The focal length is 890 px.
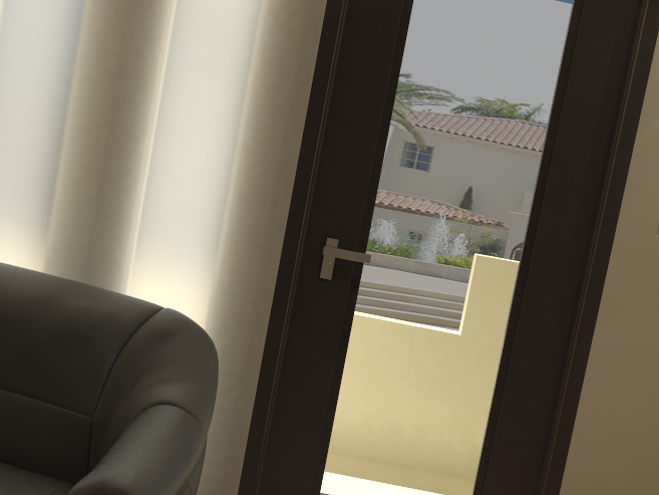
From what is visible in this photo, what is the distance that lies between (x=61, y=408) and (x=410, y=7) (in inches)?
61.9

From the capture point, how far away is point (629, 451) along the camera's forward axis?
2.79 m

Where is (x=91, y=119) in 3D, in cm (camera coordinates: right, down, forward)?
(-74, -40, 279)

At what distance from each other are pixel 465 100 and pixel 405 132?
0.21 m

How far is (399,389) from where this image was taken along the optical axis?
9.43 ft

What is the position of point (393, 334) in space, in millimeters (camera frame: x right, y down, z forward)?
(207, 282, 2864)

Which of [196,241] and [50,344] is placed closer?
[50,344]

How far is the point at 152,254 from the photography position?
9.21ft

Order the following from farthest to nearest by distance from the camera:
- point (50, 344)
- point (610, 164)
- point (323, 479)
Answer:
point (323, 479) → point (610, 164) → point (50, 344)

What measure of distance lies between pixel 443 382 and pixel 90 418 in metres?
1.11

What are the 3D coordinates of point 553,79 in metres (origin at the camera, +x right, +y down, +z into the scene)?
(0.70, -0.52, 2.78)

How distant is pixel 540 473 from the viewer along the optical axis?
2.84 meters

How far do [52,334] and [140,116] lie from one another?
0.75 m

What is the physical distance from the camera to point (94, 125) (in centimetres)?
279

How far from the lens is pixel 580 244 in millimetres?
2780

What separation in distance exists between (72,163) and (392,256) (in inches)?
41.3

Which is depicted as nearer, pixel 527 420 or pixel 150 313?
pixel 150 313

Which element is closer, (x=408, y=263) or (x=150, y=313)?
(x=150, y=313)

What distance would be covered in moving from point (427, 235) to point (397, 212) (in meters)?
0.12

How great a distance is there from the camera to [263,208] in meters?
2.78

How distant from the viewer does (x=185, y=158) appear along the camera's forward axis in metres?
2.78

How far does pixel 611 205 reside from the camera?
9.00ft

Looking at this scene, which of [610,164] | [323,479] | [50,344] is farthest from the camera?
[323,479]
